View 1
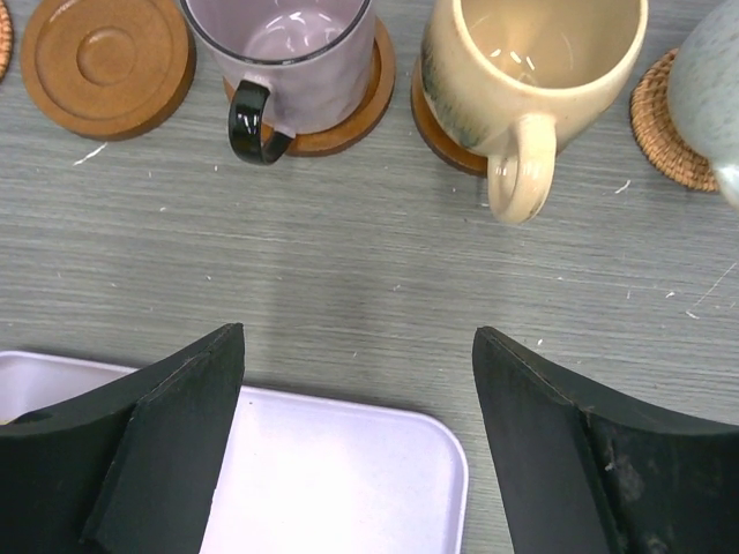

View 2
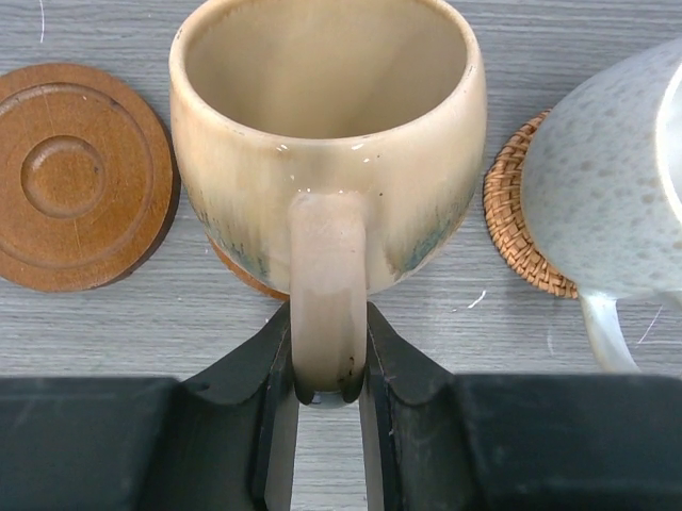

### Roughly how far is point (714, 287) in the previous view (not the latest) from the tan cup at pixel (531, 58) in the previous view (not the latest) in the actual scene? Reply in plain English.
Best guess: 0.180m.

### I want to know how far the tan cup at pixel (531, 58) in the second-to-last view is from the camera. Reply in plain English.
I'd estimate 0.248m.

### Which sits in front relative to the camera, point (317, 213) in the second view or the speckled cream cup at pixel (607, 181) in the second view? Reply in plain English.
Pretty sure it's point (317, 213) in the second view.

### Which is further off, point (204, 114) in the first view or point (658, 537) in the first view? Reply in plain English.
Point (204, 114) in the first view sits farther back.

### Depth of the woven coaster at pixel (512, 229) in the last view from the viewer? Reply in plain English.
Estimated at 0.207m.

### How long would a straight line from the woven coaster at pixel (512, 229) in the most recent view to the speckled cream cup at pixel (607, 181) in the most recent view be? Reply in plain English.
About 0.076m apart.

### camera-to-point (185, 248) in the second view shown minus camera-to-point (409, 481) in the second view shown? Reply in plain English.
0.148m farther.

